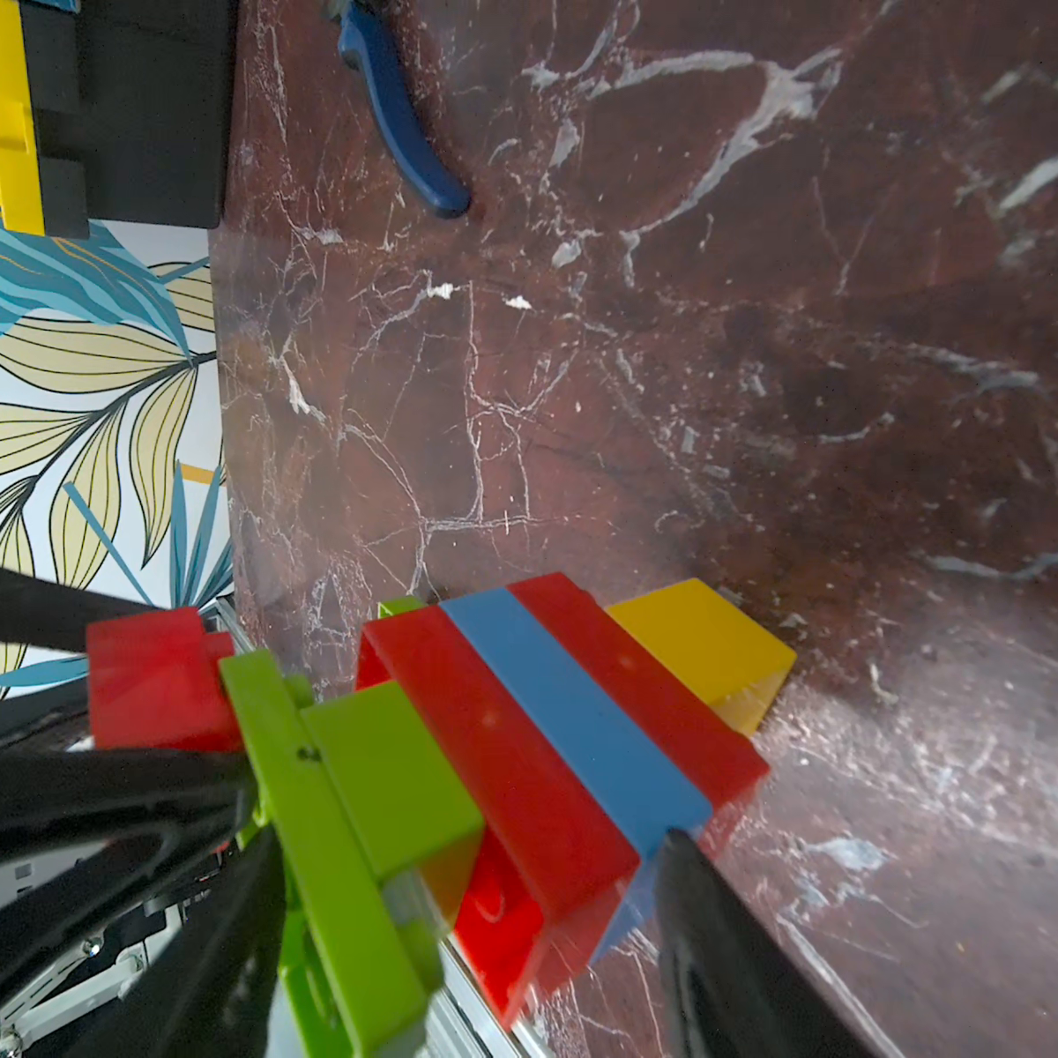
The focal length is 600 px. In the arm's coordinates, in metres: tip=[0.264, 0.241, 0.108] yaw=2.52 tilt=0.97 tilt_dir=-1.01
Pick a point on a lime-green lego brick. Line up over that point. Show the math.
Lime-green lego brick: at (378, 989)
Spot straight below the gripper: (471, 859)
Error right in the image ≈ 0.013 m (measured parallel to the ground, though from here the point appears left of the landing spot)
Error up in the image ≈ 0.001 m
Image right, in the arm's axes = (cos(yaw), sin(yaw)) = (cos(2.52), sin(2.52)) = (-0.813, 0.582)
Image up, in the arm's axes = (-sin(yaw), cos(yaw)) = (-0.582, -0.813)
Move = error right × image right + error up × image up = 0.013 × (-0.813, 0.582) + 0.001 × (-0.582, -0.813) = (-0.011, 0.007) m
Goal = tip + move = (0.264, 0.241) + (-0.011, 0.007) = (0.253, 0.248) m
Distance to move = √((-0.011)² + 0.007²) = 0.013 m
Lined up before moving (within 0.02 m)? 0.013 < 0.02, so yes
